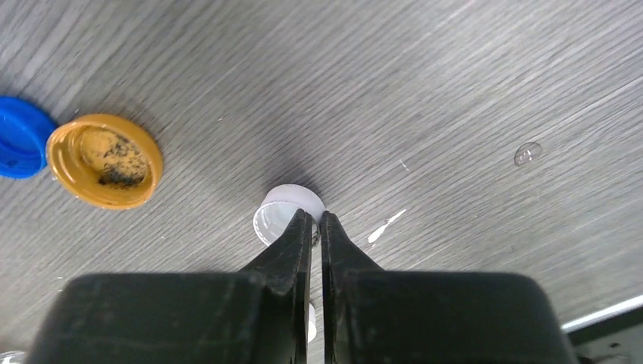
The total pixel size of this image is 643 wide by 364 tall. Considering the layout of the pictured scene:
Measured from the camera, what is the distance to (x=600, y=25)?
0.393 ft

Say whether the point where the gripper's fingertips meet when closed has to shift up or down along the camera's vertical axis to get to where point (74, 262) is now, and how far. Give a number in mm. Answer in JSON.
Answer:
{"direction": "down", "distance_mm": 26}

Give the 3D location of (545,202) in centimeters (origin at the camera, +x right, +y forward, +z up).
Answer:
(11.3, 16.5, -1.0)

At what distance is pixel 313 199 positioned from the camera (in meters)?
0.15

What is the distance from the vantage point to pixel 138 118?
13.2cm

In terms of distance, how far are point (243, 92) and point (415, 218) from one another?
102mm

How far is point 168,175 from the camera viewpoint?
5.81 inches

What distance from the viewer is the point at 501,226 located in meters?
0.17

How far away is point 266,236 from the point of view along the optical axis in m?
0.15

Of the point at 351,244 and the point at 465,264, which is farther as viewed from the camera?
the point at 465,264

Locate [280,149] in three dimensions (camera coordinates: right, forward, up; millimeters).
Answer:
(-19, 142, 15)

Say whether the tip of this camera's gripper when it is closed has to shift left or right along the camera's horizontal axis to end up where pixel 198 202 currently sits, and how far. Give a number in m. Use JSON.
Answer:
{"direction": "left", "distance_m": 0.057}

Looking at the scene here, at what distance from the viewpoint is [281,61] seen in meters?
0.12

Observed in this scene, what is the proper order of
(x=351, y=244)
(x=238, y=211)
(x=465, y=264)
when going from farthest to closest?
(x=465, y=264)
(x=238, y=211)
(x=351, y=244)

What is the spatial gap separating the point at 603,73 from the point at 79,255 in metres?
0.26

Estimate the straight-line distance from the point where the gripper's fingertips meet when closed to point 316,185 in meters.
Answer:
0.02

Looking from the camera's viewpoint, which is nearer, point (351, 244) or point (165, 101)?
point (351, 244)

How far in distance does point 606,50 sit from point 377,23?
90 millimetres

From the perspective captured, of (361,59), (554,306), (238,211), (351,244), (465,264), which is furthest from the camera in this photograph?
(554,306)

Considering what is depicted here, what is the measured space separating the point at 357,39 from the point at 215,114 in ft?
0.21

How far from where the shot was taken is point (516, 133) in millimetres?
142

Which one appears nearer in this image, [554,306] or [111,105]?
[111,105]

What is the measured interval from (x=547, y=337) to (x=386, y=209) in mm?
132

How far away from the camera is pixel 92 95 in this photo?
0.13 meters

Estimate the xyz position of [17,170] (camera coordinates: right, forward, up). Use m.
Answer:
(-0.124, 0.132, 0.005)

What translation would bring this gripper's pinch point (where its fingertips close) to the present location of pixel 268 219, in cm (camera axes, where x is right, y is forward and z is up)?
(-2.2, 0.0, 0.0)

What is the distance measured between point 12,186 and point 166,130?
0.264 feet
